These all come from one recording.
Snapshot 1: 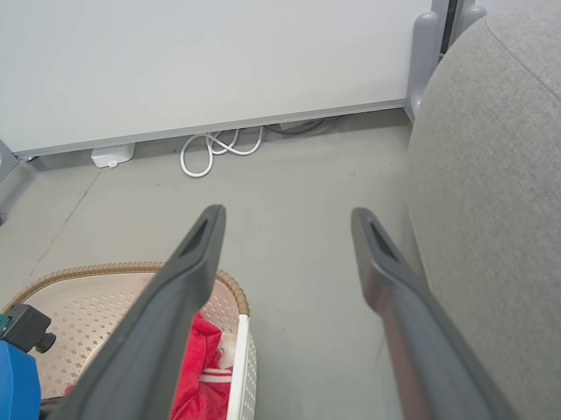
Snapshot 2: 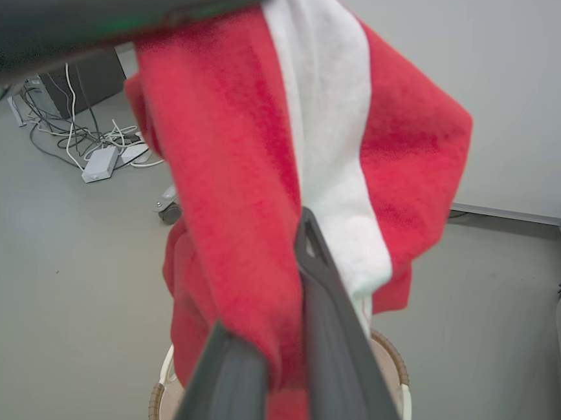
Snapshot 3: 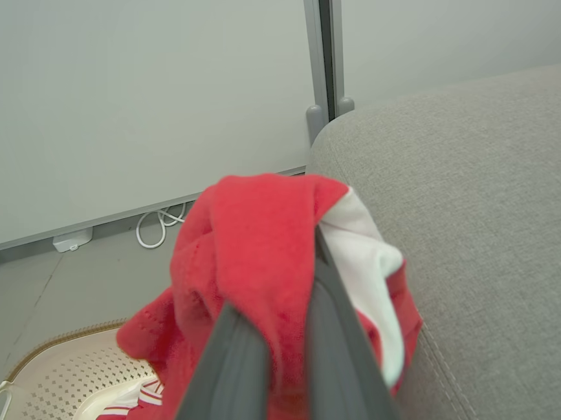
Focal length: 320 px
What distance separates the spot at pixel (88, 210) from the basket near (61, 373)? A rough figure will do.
431 millimeters
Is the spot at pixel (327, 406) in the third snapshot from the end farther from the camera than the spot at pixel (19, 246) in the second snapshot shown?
nope
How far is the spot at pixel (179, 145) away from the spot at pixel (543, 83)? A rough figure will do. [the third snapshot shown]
684 millimeters
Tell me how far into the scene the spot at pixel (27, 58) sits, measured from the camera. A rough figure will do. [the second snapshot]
57 millimeters
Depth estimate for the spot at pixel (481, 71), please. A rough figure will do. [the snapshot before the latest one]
523 millimeters
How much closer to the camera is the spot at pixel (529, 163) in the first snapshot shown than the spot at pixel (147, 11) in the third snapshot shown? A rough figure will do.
396 millimeters
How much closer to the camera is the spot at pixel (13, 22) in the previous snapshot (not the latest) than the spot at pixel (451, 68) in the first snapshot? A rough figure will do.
226 millimeters
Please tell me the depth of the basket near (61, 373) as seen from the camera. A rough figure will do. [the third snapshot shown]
499 millimeters
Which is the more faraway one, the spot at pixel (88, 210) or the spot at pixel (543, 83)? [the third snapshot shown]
the spot at pixel (88, 210)
